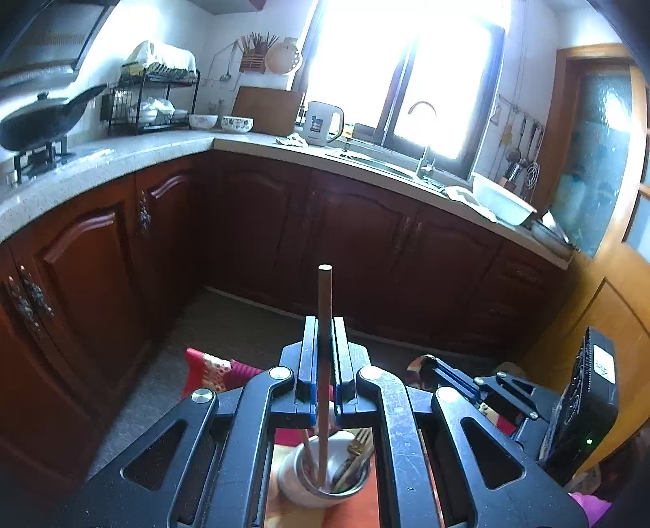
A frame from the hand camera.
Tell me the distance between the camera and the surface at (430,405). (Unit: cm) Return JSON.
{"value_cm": 6.6}
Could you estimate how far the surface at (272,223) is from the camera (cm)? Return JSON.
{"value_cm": 95.8}
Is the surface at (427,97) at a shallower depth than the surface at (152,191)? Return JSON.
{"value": false}
